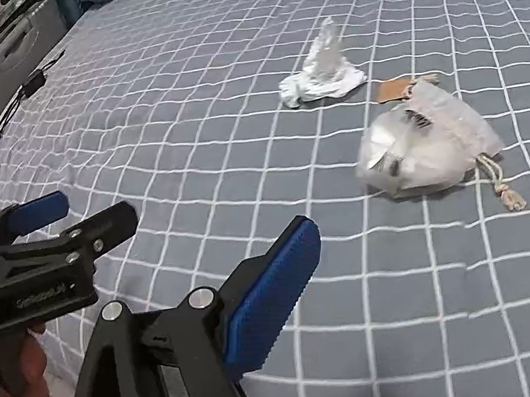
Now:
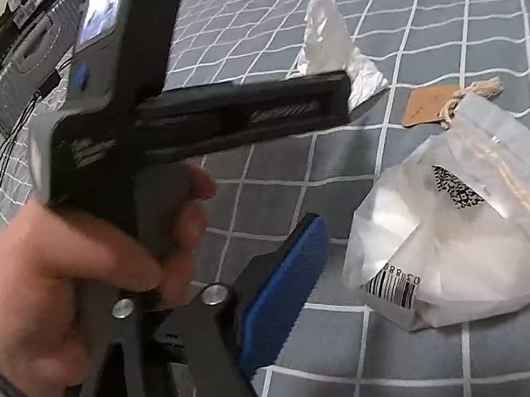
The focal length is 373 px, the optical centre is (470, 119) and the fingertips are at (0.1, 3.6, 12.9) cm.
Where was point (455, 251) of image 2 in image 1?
[418, 150]
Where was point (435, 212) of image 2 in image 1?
[406, 132]
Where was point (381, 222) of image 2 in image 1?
[376, 140]
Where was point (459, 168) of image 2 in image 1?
[419, 111]
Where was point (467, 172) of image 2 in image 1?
[424, 113]
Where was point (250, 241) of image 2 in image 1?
[281, 172]
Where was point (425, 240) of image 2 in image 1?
[402, 146]
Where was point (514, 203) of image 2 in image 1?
[448, 130]
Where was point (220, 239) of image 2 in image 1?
[255, 175]
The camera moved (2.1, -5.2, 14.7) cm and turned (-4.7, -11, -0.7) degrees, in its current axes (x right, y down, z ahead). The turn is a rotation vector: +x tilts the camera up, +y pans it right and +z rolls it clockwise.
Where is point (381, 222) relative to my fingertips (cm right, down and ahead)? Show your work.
Same point in image 1: (376, 140)
Lens distortion: small
Without the rotation = (376, 140) rotated by (4.7, 11, 0.7) degrees = (450, 108)
Parallax in y = 108 - 222 = -114 px
Pixels from centre = 108 - 119 = -11 px
Depth = (focal length × move down - pixels from centre × move ahead) / parallax = (373 × (-5.2) - (-11) × 14.7) / (-114) = (-1939.6 - (-161.7)) / (-114) = -1777.9 / (-114) = 15.6 cm
Right of the camera ≈ -3.9 cm
Down from the camera ≈ 4.5 cm
Offset = (right, down, depth) - fingertips = (-3.9, 4.5, 15.6) - (0.1, 3.6, 12.9) = (-4.0, 0.9, 2.7) cm
Is that point where the fingertips would close? no
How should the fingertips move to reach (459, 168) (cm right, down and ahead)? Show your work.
Same point in image 1: (419, 111)
Lens distortion: small
Without the rotation = (419, 111) rotated by (4.7, 11, 0.7) degrees = (491, 80)
Parallax in y = 80 - 168 = -88 px
Pixels from centre = 80 - 119 = -39 px
Depth = (focal length × move down - pixels from centre × move ahead) / parallax = (373 × (-5.2) - (-39) × 14.7) / (-88) = (-1939.6 - (-573.3)) / (-88) = -1366.3 / (-88) = 15.5 cm
Right of the camera = (x - centre x) × depth / focal length = (459 - 470) × 15.5 / 373 = -0.5 cm
Down from the camera = (y - centre y) × depth / focal length = (168 - 119) × 15.5 / 373 = 2.0 cm
Offset = (right, down, depth) - fingertips = (-0.5, 2.0, 15.5) - (0.1, 3.6, 12.9) = (-0.6, -1.6, 2.6) cm
Is that point where the fingertips would close? no
